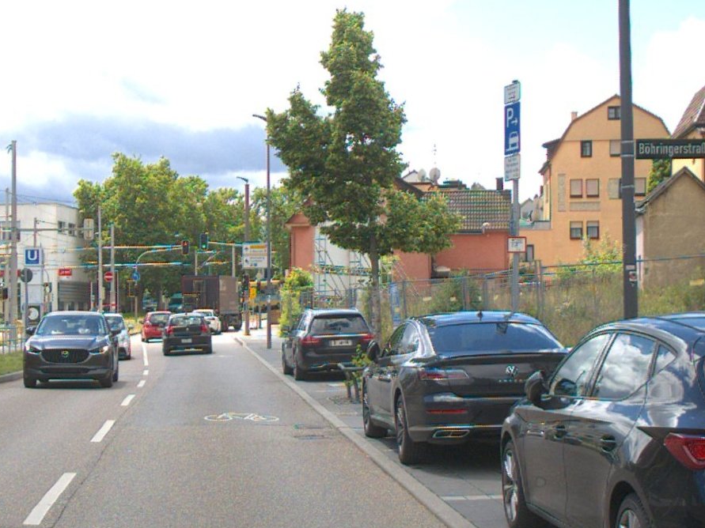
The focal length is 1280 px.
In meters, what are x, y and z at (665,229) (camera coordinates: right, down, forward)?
(13.22, -1.38, 55.95)

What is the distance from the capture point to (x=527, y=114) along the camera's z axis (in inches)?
644

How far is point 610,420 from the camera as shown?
6816 millimetres

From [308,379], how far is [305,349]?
30.5 inches

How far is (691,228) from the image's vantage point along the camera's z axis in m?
56.1

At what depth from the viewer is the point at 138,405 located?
798 inches

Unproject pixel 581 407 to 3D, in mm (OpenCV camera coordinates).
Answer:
(1336, 804, 7653)

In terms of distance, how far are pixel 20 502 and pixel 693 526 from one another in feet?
19.3

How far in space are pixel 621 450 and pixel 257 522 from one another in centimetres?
338

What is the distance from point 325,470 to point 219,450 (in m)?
1.97

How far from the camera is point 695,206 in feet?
182

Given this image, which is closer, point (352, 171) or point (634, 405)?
point (634, 405)

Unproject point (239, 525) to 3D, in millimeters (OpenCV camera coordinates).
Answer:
(-810, 1791, 9104)

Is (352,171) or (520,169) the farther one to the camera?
(352,171)

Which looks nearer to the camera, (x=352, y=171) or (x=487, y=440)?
(x=487, y=440)

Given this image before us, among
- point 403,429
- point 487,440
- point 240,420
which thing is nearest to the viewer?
point 487,440

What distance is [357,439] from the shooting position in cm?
1512

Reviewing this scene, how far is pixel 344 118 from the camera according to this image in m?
20.4

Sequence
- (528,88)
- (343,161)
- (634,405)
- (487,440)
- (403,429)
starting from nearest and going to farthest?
(634,405)
(487,440)
(403,429)
(528,88)
(343,161)

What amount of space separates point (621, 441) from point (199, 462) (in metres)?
7.20

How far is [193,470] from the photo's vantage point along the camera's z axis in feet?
39.8

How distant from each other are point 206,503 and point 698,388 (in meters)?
4.95

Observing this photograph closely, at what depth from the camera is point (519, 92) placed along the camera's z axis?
1670cm
